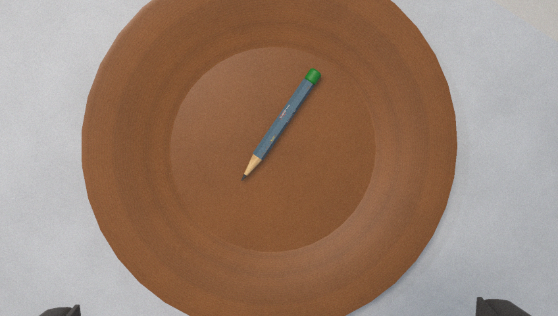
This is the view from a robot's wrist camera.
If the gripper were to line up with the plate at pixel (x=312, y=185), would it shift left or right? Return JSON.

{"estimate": "right"}

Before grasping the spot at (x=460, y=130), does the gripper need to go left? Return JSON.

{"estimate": false}

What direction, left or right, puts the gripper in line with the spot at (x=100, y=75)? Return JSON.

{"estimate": "left"}

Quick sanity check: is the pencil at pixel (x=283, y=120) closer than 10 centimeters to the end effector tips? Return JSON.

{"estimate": false}

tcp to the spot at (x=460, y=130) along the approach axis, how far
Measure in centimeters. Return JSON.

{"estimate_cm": 24.2}

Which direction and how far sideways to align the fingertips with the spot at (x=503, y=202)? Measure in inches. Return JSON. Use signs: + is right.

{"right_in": 6.9}

